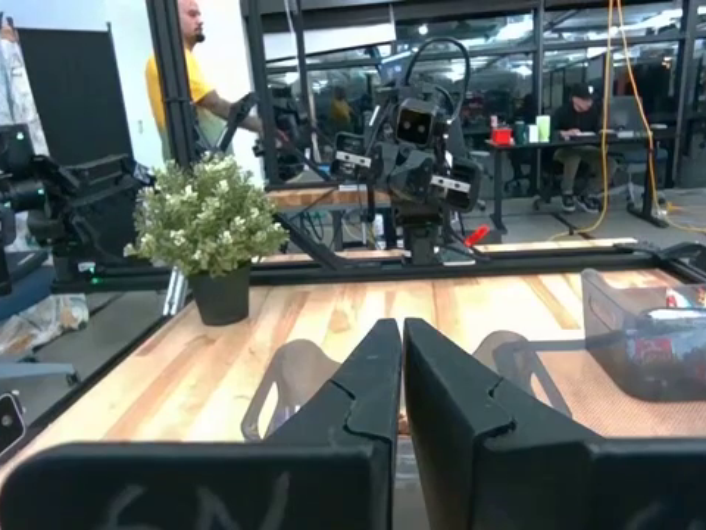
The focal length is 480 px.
Q: How far into the scene is point (537, 158), counting from the camera (metres)?
A: 4.6 m
Q: What distance is point (46, 92) from the camera at (metres)?
A: 2.9 m
Q: Estimate how far point (406, 34) lies from point (528, 330) in the physical scene. In metres, please.
A: 4.5 m
Q: Tell me the distance from the viewpoint to point (406, 34). In metres, please.
A: 4.5 m
Q: How much farther from the viewer is point (619, 99) than point (528, 330) (metres)?
A: 3.8 m
Q: Find the depth of point (664, 324). In metres, please.
A: 0.4 m
Q: At what distance from the camera does point (594, 181) appear (metres)?
A: 4.6 m
